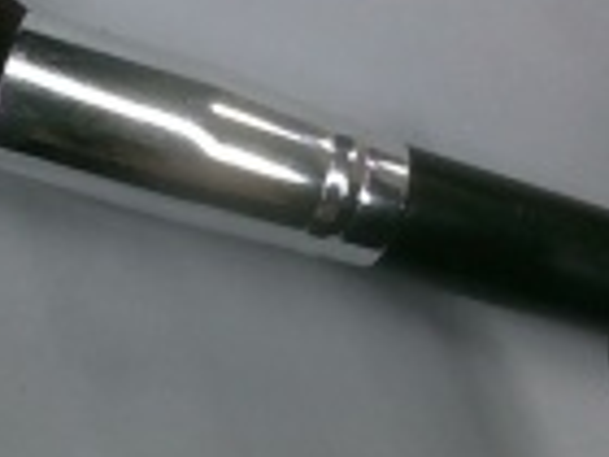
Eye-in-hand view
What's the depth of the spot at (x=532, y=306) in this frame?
Approximately 0.131 m.
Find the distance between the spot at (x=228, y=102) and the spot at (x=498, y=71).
Around 0.044 m, point to point.
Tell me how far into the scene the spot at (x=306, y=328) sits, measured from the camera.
Around 0.134 m.
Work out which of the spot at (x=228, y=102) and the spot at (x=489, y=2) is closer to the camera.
the spot at (x=228, y=102)
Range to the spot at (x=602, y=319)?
0.132 m or so.
